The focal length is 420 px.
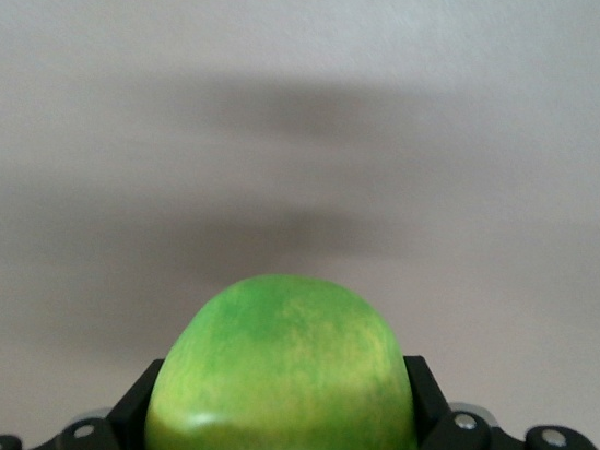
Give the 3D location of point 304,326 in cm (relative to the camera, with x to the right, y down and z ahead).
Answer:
(0.1, 2.8, 12.0)

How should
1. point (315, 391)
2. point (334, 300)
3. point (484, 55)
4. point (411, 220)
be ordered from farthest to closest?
point (411, 220) > point (484, 55) > point (334, 300) > point (315, 391)

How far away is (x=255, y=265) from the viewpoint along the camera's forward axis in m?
0.338

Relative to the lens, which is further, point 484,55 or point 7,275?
point 7,275

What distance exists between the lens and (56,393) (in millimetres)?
415

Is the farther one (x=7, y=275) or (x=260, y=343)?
(x=7, y=275)

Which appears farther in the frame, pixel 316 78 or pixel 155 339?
pixel 155 339

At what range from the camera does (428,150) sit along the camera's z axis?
288 mm

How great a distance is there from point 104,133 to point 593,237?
1.198 ft

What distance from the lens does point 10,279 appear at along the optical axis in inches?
14.60

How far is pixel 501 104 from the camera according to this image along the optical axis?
27.1cm

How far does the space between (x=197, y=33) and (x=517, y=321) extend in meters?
0.319

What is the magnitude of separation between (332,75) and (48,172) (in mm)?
228

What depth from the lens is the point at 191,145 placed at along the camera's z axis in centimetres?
30.8

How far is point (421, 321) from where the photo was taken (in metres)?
0.339

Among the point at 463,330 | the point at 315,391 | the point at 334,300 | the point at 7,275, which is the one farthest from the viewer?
the point at 7,275

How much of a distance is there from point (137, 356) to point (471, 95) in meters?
0.348

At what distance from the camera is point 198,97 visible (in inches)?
11.59

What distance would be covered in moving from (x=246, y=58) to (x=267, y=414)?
0.238 m

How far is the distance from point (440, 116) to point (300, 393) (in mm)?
228

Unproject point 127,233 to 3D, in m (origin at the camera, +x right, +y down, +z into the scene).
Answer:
(-0.137, 0.006, 0.341)

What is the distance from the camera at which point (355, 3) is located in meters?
0.260

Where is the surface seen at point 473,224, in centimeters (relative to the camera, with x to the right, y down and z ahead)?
(12.7, 0.0, 30.4)
